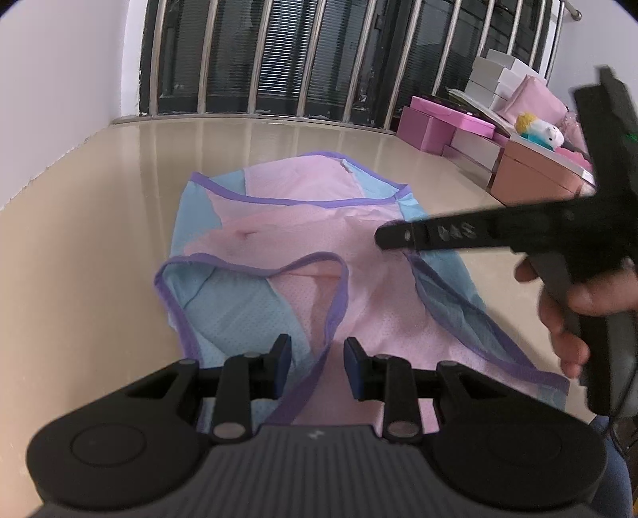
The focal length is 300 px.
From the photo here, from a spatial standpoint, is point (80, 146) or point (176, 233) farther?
point (80, 146)

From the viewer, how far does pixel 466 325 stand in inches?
8.49

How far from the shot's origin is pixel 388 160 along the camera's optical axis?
22.60 inches

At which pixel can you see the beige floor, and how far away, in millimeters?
(99, 258), 214 millimeters

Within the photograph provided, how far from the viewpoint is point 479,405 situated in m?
0.06

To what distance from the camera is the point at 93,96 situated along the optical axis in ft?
1.51

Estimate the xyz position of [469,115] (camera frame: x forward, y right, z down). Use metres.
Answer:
(0.630, 0.393, -0.410)

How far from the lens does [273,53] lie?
63.8 cm

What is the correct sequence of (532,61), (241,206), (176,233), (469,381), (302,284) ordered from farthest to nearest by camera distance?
(532,61), (241,206), (176,233), (302,284), (469,381)

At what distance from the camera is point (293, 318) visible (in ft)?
0.64

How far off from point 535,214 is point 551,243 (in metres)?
0.02

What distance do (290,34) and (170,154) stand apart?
19.89 inches

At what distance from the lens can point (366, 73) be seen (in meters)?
0.74

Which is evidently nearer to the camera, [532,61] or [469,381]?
[469,381]

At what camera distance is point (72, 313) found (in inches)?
6.50

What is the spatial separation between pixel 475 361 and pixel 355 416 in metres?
0.10

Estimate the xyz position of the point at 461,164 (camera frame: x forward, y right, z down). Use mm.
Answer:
(689, 375, -284)

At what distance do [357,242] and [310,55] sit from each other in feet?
2.12
